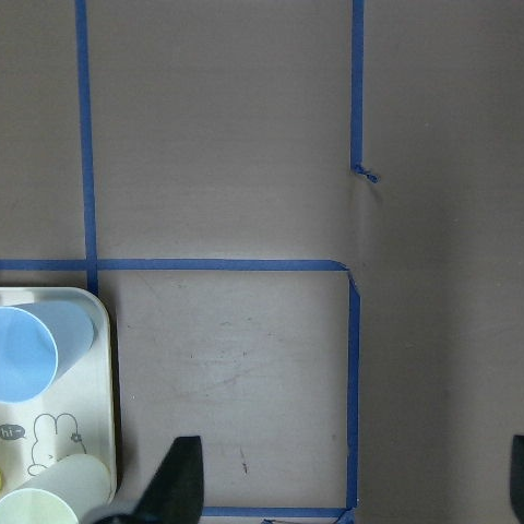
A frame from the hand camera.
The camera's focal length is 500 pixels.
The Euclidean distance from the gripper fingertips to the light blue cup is 39.8 cm.
